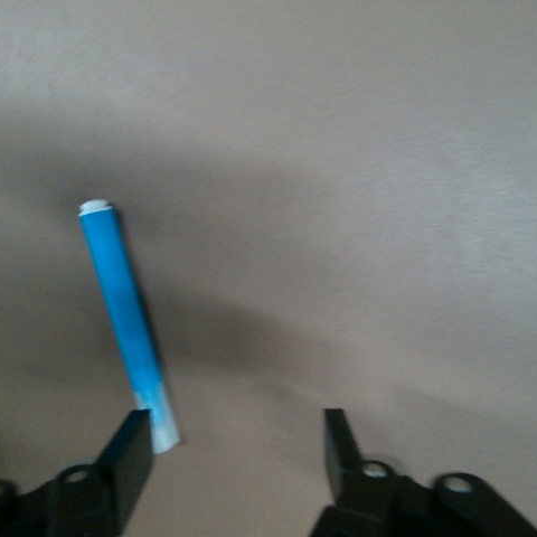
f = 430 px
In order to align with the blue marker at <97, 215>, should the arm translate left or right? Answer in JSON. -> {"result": "left"}
